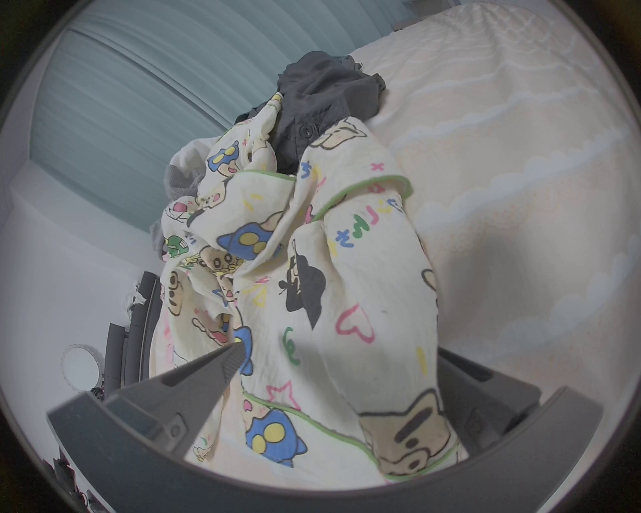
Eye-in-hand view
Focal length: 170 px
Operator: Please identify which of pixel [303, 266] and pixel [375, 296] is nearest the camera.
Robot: Pixel [375, 296].
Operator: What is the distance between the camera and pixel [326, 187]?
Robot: Around 10 centimeters.
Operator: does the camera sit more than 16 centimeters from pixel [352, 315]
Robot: No.
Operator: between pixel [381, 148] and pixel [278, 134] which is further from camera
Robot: Pixel [278, 134].
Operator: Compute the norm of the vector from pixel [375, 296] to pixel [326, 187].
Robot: Around 6 centimeters.
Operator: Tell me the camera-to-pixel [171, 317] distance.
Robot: Around 12 centimeters.
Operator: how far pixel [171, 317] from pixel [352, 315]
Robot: Around 16 centimeters.
